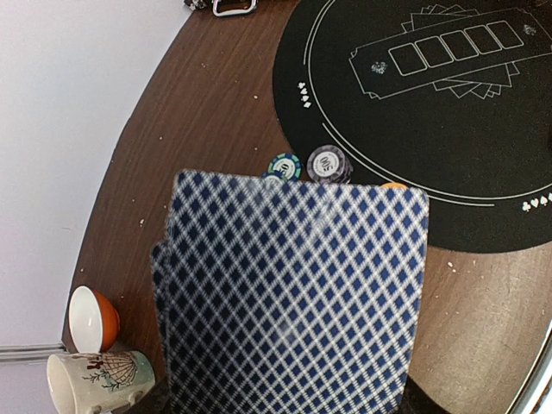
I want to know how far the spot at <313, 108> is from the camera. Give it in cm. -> 32.5 cm
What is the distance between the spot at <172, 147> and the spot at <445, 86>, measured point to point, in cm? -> 38.3 cm
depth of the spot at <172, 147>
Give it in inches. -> 16.4 in
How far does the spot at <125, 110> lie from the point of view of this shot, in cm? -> 49.1 cm
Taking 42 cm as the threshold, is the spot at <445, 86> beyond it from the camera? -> no
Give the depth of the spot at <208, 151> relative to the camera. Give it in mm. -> 381 mm
